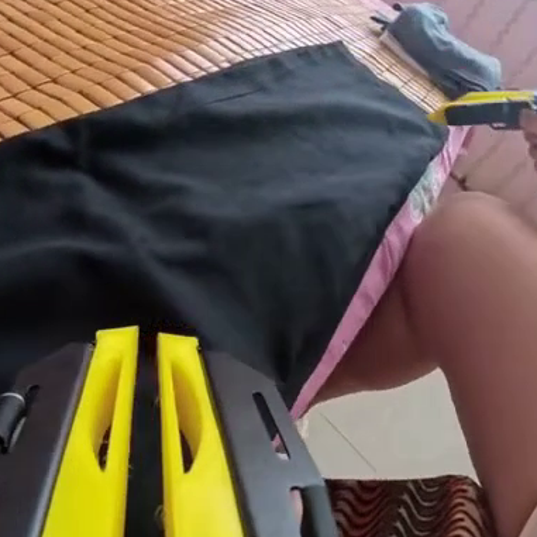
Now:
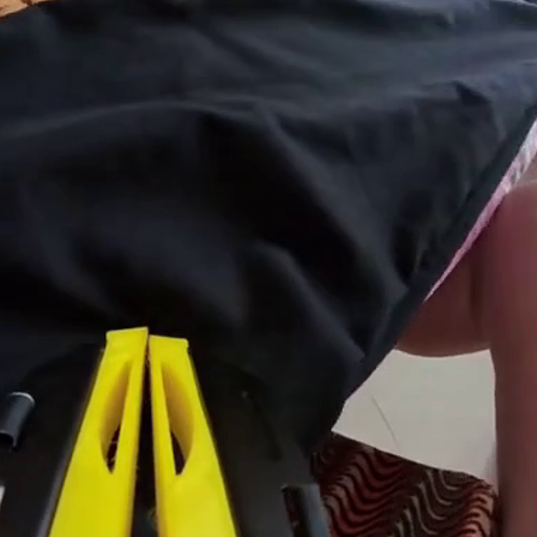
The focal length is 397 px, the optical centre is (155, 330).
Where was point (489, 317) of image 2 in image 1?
[426, 337]
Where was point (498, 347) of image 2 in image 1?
[443, 361]
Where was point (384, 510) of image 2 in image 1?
[376, 530]
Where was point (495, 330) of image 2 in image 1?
[434, 346]
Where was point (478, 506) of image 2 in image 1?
[460, 496]
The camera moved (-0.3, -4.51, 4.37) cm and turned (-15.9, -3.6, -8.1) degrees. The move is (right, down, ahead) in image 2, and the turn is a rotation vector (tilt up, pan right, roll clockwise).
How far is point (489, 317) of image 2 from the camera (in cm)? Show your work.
In image 1: (426, 337)
Lens distortion: too large to triangulate
Estimated depth ≈ 32.7 cm
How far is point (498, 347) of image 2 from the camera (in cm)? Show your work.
In image 1: (443, 361)
Lens distortion: too large to triangulate
Estimated depth ≈ 31.1 cm
